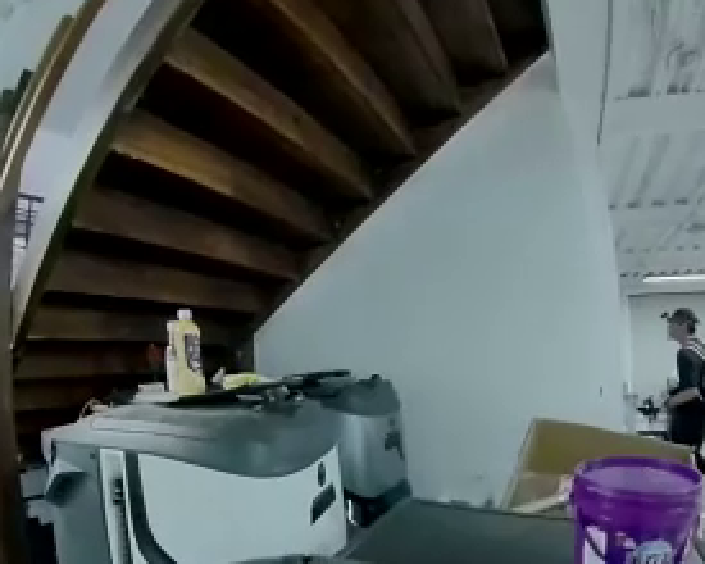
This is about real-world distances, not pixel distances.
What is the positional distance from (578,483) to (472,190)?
1537 millimetres

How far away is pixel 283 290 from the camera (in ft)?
6.922

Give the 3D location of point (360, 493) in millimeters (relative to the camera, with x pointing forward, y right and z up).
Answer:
(1223, 38, -737)

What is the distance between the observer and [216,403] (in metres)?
0.792

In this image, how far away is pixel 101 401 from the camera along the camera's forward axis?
161.4cm

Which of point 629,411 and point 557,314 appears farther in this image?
point 629,411

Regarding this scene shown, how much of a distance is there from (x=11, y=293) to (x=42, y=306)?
0.134 m

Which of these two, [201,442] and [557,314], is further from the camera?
[557,314]

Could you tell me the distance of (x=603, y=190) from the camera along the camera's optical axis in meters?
2.253

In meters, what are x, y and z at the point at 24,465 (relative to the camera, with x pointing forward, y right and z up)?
(1.247, -1.481, -0.757)

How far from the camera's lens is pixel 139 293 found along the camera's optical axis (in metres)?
1.479

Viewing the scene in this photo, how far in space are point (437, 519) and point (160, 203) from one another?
136.6 centimetres

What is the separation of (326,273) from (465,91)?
1105 millimetres

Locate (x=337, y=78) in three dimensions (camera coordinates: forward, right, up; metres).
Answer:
(1.284, -0.042, 0.688)

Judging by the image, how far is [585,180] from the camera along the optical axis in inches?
66.12

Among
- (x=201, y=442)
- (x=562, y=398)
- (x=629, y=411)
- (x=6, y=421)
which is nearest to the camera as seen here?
(x=201, y=442)

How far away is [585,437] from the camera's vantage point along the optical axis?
1115 millimetres

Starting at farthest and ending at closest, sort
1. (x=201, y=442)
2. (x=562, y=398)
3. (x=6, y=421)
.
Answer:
(x=562, y=398) > (x=6, y=421) > (x=201, y=442)

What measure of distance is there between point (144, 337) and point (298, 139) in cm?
113.1

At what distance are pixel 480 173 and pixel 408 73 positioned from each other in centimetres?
55.0

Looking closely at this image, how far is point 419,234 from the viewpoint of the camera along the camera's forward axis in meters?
1.855

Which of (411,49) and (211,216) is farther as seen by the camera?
(211,216)

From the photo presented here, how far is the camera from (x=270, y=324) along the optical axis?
2145 millimetres
